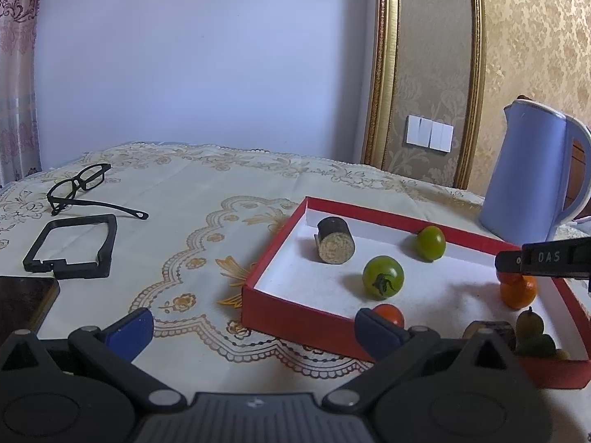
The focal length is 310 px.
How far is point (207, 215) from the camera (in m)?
0.354
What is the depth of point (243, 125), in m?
0.931
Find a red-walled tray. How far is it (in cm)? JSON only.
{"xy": [446, 297], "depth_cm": 23.2}
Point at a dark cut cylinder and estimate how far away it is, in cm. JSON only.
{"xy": [335, 242], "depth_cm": 26.3}
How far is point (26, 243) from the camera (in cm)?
26.5
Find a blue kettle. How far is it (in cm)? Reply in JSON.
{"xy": [517, 214], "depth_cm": 34.0}
